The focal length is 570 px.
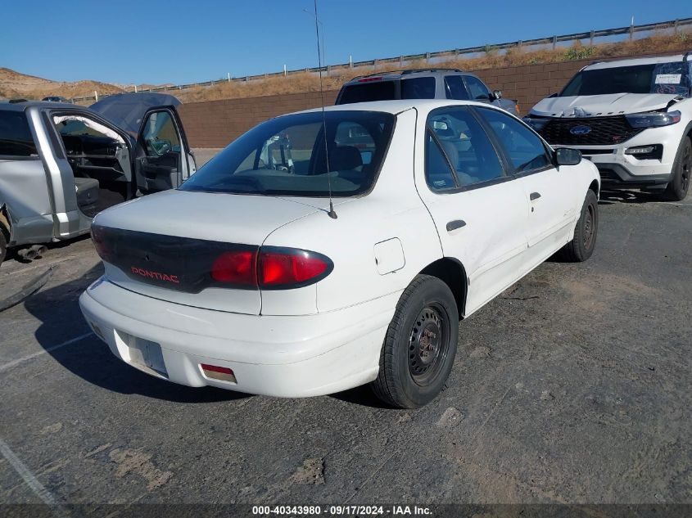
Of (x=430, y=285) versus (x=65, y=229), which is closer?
(x=430, y=285)

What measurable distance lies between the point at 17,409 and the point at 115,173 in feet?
15.1

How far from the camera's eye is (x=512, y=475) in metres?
2.43

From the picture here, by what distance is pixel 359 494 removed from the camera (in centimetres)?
237

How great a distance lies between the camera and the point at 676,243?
5.89 metres

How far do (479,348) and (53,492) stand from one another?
2469 mm

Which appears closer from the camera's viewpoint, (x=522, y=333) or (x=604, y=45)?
(x=522, y=333)

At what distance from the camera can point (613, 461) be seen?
2.49 meters

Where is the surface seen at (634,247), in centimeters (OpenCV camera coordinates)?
(294, -12, 586)

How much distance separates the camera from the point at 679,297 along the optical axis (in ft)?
14.4

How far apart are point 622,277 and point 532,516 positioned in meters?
3.29

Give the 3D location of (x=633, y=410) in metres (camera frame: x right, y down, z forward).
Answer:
(1.44, 0.76, 2.87)

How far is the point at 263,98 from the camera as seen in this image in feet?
80.0

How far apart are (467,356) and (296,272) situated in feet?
5.44

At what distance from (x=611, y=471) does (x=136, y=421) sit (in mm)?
2284

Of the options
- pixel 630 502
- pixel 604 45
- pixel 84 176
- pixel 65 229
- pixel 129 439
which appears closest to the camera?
pixel 630 502

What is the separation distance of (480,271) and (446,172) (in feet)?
2.01

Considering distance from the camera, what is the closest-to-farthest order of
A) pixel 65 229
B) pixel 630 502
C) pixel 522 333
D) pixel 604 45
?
1. pixel 630 502
2. pixel 522 333
3. pixel 65 229
4. pixel 604 45

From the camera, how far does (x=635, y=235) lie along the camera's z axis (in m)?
6.34

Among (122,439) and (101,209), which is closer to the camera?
(122,439)

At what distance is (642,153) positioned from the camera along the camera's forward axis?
23.7ft

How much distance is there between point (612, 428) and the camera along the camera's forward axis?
107 inches

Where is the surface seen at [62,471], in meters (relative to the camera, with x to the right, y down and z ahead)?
(-1.28, 0.96, 2.59)
